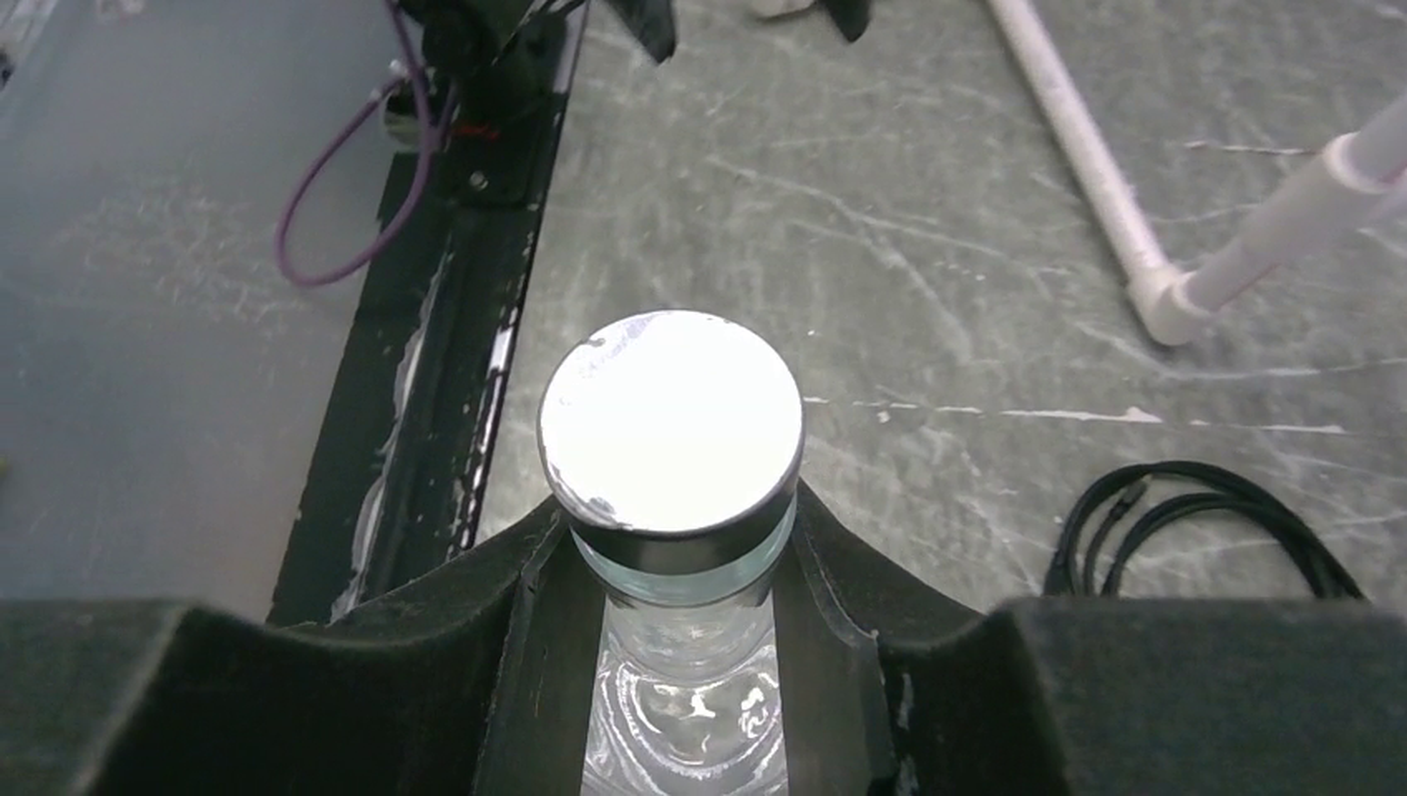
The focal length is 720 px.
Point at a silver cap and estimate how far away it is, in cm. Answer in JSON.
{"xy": [671, 431], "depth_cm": 8.7}
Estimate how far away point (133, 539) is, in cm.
46.6
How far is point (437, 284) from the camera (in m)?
0.524
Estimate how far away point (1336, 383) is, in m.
0.463
